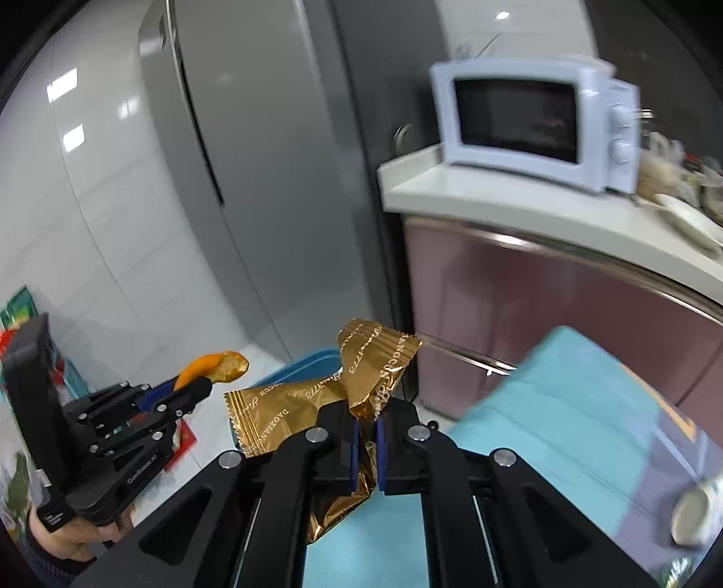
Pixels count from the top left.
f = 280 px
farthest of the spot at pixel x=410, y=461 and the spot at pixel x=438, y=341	spot at pixel x=438, y=341
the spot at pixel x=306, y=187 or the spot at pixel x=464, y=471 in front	spot at pixel x=464, y=471
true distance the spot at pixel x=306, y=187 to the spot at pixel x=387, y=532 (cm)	53
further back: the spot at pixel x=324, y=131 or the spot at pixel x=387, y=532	spot at pixel x=324, y=131
